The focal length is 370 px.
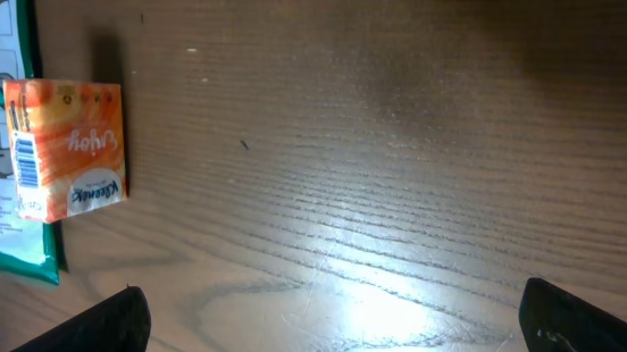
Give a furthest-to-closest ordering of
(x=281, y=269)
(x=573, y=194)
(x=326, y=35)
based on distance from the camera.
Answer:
(x=281, y=269)
(x=326, y=35)
(x=573, y=194)

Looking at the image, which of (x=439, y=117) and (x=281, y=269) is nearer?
(x=439, y=117)

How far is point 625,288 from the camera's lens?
0.509 feet

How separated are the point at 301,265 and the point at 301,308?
0.03 m

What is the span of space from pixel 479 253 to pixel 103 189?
215 millimetres

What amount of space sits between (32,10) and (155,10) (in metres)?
0.10

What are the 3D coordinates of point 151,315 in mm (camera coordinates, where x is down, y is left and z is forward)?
(98, 114, 261)

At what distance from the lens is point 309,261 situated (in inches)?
8.20

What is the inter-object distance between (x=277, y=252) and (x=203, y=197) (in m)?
0.06

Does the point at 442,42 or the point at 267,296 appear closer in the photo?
the point at 442,42

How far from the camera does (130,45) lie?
0.22m

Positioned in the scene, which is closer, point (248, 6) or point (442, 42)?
point (442, 42)

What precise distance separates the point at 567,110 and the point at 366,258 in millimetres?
116

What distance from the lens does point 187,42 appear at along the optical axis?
208mm

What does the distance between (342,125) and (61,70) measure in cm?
19.2

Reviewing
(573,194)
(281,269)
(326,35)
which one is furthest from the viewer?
(281,269)

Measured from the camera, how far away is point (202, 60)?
0.680 feet

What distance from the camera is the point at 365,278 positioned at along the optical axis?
0.651 ft

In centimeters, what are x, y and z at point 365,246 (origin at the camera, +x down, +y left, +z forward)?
(3.8, -2.8, 19.5)

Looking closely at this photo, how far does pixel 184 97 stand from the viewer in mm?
216

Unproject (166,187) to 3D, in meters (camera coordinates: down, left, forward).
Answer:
(0.008, 0.092, 0.234)

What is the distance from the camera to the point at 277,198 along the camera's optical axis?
0.680 feet

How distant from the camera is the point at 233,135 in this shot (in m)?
0.21
